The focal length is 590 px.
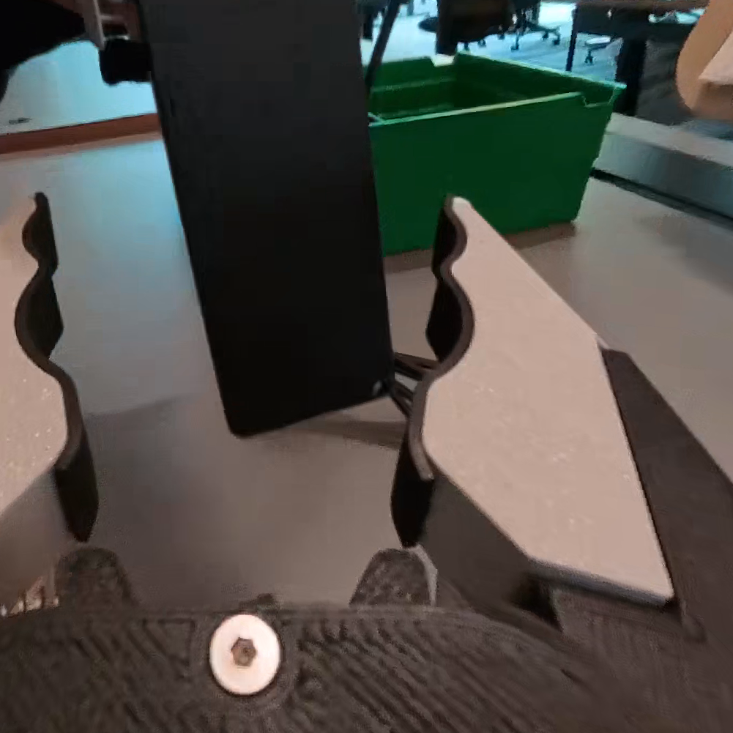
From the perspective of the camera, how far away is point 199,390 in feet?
1.011

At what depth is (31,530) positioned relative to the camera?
2.62 inches

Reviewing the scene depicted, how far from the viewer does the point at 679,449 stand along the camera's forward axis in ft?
0.277

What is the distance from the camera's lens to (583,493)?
0.254ft

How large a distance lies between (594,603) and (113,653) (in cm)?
4.6

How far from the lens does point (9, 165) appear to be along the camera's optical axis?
620mm

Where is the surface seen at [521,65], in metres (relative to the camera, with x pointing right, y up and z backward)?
(0.128, 0.257, -0.493)

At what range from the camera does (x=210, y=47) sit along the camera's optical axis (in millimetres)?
101

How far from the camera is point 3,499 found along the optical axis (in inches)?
2.49

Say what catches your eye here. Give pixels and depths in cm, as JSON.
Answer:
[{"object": "green bin", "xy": [477, 171], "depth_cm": 41.0}, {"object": "grey table", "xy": [720, 377], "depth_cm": 33.5}]

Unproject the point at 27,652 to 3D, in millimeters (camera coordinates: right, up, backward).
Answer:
(-29, -24, -51)

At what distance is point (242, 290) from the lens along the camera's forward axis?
0.428ft
